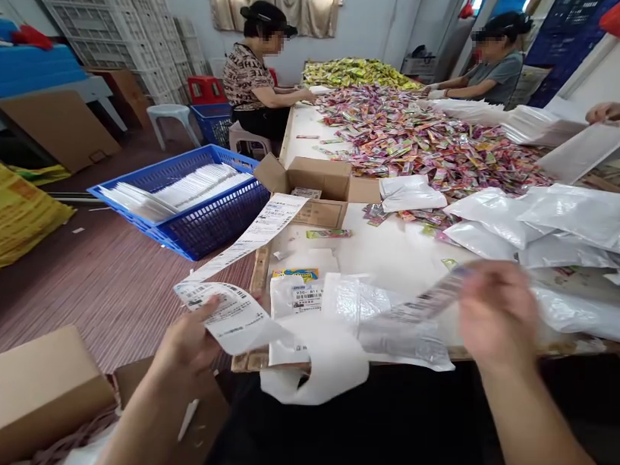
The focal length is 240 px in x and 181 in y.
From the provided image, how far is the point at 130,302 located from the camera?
1204 millimetres

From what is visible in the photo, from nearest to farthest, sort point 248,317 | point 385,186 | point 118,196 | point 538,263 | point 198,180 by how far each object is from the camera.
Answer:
point 248,317, point 538,263, point 385,186, point 118,196, point 198,180

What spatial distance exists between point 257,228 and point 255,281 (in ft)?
0.44

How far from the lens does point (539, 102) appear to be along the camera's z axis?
2559 millimetres

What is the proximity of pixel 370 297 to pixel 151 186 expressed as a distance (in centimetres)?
131.2

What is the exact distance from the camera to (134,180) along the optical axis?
1189mm

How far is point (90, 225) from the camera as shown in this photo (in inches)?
65.25

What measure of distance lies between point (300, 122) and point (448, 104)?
0.82 metres

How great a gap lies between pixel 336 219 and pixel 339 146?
0.62 m

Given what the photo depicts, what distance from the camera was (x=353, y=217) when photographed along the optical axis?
66.4cm

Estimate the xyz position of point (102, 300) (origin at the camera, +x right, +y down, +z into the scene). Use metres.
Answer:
(-0.949, 0.410, 1.215)

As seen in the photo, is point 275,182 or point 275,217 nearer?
point 275,217

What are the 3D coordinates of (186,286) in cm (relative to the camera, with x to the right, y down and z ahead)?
(-17.6, 10.3, 37.0)

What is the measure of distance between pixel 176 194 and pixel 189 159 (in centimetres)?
29.9

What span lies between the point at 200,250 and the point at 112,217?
2.641ft

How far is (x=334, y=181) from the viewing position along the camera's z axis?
636 millimetres

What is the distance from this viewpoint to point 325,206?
0.54 metres

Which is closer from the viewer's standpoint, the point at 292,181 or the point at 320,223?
the point at 320,223

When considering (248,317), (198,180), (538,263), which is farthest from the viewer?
(198,180)

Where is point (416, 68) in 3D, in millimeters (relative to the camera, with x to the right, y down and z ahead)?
(1645, -3353, 3393)

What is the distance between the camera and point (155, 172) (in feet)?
4.11

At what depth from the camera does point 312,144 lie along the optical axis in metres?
1.03
